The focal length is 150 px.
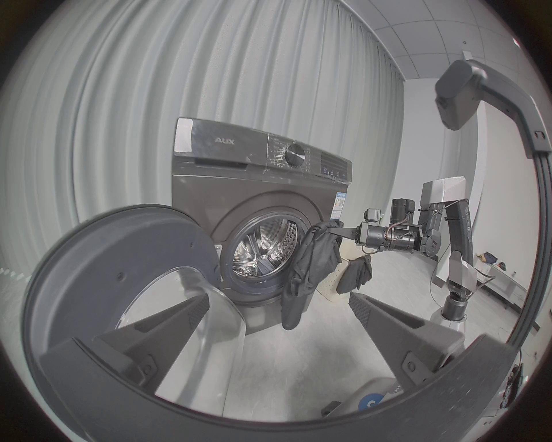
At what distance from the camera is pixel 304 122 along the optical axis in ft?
3.147

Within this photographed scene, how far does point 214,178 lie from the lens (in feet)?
1.059

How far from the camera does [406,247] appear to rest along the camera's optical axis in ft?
0.937

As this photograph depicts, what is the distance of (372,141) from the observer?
4.610 feet

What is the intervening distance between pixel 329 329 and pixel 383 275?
97.2cm

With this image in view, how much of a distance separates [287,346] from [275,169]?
79.0cm

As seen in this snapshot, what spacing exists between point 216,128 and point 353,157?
1471 mm

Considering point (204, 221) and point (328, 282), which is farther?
point (328, 282)

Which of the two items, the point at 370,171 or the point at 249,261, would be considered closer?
the point at 249,261

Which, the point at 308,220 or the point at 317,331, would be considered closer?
the point at 308,220

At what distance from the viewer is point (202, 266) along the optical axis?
0.893 ft

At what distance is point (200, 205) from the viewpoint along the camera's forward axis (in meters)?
0.330

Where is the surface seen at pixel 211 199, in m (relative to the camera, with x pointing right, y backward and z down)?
(-0.154, -0.337, -0.051)

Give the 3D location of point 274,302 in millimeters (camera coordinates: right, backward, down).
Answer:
(-4, -603, 361)

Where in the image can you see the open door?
[115, 271]

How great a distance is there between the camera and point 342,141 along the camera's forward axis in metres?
1.195

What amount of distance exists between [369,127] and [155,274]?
199.4 centimetres

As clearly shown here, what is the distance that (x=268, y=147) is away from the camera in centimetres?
35.4
